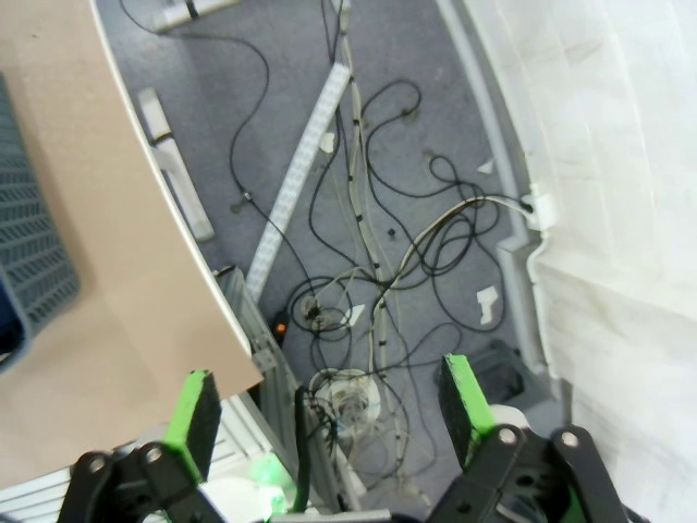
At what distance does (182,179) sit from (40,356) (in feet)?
2.951

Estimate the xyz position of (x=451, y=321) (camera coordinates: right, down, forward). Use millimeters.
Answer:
(384, 182, 1435)

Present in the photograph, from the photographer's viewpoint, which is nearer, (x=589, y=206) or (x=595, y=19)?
(x=595, y=19)

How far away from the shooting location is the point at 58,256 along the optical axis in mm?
306

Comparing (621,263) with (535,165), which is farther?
(535,165)

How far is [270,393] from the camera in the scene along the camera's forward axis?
90.7 centimetres

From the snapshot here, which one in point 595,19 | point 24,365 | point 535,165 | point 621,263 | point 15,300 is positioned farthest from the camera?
point 535,165

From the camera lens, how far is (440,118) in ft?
4.134

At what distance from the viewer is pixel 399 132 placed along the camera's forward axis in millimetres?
1244

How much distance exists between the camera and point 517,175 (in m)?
1.321

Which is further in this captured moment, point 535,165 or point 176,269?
point 535,165

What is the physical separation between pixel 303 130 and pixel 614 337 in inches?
46.01

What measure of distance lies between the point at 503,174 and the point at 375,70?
1.937 ft

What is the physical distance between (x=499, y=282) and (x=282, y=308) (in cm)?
81.2

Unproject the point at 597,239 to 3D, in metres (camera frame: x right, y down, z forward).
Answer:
(0.795, -0.108, 1.090)

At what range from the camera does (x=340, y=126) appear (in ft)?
3.949

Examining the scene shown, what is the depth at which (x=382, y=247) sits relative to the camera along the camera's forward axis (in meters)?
1.318

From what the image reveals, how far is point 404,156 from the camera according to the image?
126.6 centimetres

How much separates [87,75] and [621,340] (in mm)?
1345

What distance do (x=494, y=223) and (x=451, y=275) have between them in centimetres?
25.2

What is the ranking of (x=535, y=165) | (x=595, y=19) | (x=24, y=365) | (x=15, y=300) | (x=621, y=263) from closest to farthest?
1. (x=15, y=300)
2. (x=24, y=365)
3. (x=595, y=19)
4. (x=621, y=263)
5. (x=535, y=165)

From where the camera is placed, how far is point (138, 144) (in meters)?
0.323

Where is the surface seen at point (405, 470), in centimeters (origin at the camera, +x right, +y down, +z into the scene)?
(24.8, 85.0, 155.8)
